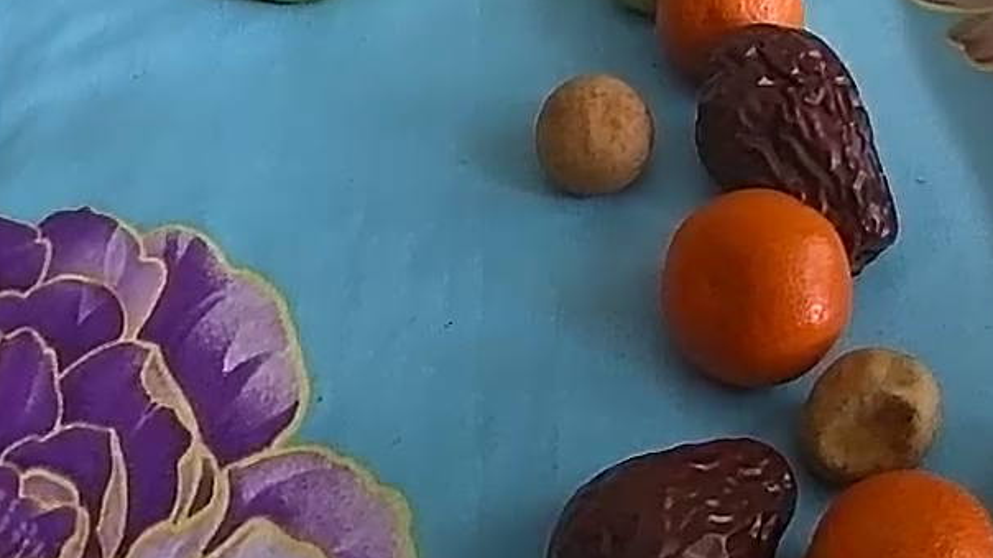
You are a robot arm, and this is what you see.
Estimate the small brown round fruit located at (595, 130)'s real width, not how big it looks in the image. A rough figure will do. Answer: Approx. 1 inch.
Can you tell how far the small brown round fruit located at (595, 130) is from the camera? A rough figure will do. Answer: Approx. 8 inches.
